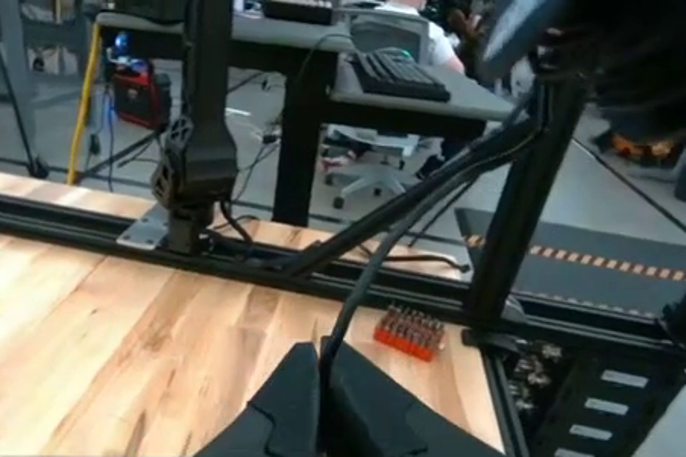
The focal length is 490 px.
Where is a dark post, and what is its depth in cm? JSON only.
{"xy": [533, 173], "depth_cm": 47.2}
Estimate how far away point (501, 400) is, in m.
0.481
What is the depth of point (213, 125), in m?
0.529
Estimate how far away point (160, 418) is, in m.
0.414
